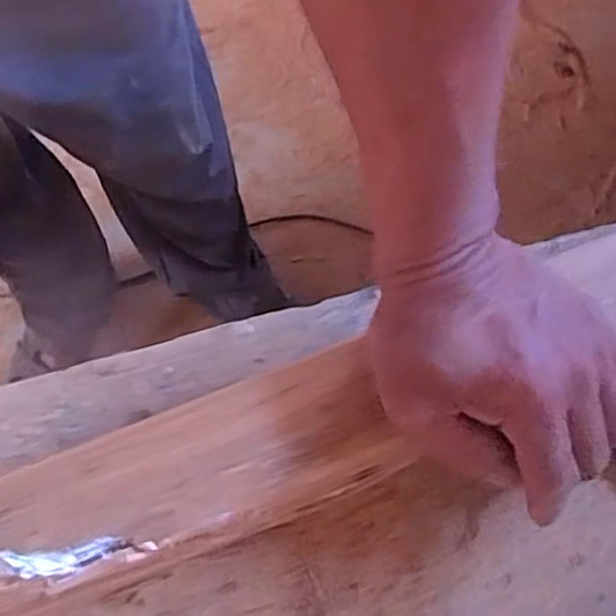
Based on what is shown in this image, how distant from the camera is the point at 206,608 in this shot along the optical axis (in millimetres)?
356

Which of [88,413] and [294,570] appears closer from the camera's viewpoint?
[294,570]

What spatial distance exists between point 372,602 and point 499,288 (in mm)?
163

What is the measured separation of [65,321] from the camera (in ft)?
3.600

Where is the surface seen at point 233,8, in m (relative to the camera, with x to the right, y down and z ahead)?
(-0.151, -0.602, 1.412)

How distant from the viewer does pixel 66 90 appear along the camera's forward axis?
0.616 m

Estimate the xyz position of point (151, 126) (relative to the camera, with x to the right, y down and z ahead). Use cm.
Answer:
(-15.3, -17.8, 69.0)

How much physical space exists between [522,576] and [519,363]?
12.6 cm

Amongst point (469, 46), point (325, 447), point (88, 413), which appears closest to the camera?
point (469, 46)

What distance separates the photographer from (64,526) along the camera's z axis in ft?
1.067

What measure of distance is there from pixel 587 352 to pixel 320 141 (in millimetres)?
1037

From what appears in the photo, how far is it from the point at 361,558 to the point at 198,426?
0.104 metres

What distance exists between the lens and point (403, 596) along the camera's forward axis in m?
0.357

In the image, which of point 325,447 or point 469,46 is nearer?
point 469,46

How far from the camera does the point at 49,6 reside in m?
0.537

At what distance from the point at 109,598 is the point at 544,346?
238 millimetres

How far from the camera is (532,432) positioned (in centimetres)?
29.5

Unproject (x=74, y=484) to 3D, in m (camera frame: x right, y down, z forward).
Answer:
(-0.107, 0.080, 0.332)

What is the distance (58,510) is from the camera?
0.328 m

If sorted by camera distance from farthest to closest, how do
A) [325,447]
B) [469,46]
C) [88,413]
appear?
1. [88,413]
2. [325,447]
3. [469,46]

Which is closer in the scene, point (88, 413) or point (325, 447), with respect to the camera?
point (325, 447)

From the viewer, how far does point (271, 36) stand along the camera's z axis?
1.387 metres

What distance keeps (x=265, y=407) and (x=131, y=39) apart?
390 millimetres
